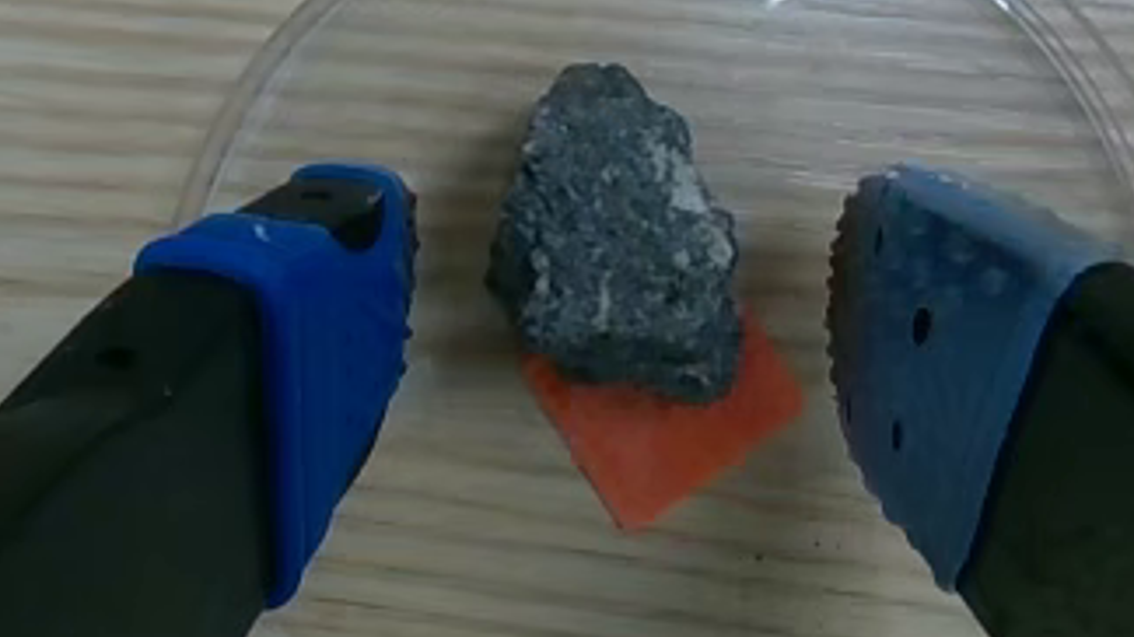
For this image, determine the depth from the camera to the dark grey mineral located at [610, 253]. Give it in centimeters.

11.0 centimeters

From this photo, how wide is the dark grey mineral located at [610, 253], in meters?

0.019 meters

